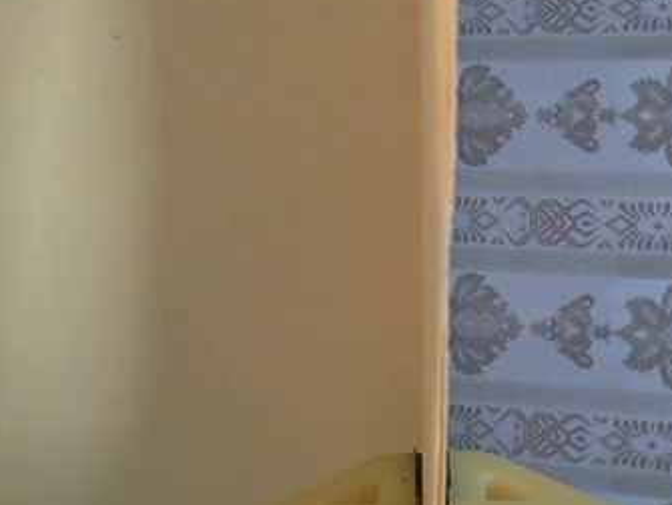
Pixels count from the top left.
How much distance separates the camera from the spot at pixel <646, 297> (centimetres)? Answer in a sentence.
Relative to the camera, the spot at pixel <646, 297> sits at a depth of 49.0 cm.
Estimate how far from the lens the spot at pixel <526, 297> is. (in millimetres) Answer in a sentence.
The z-distance from the camera to the spot at pixel <526, 297> is 516 mm.
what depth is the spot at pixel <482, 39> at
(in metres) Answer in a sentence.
The camera is separated from the spot at pixel <482, 39> by 0.515 m.
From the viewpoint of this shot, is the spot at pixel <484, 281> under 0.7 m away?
Yes
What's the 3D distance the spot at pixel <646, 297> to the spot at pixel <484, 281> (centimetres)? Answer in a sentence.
The spot at pixel <646, 297> and the spot at pixel <484, 281> are 10.6 cm apart.
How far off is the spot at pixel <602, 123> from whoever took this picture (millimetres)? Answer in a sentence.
The spot at pixel <602, 123> appears at a camera distance of 492 mm.
